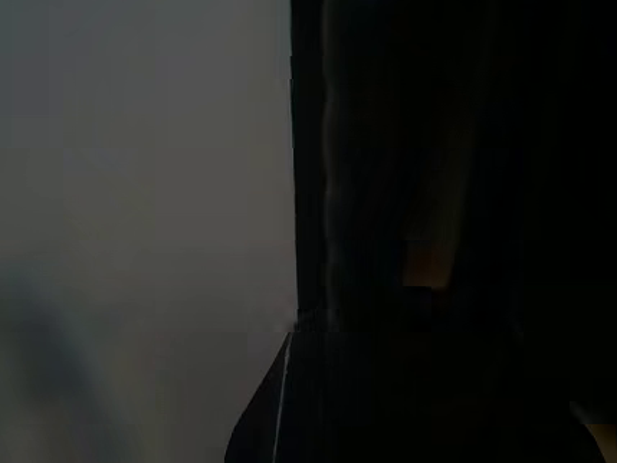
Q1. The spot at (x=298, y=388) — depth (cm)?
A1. 7.3cm

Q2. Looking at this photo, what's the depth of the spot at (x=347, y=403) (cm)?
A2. 7.4cm

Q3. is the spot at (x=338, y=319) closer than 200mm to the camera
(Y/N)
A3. Y

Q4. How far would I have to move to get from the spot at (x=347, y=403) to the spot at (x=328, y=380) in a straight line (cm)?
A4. 0.4cm

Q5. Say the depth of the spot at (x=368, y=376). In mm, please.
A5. 75mm

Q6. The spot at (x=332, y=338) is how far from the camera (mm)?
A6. 77mm

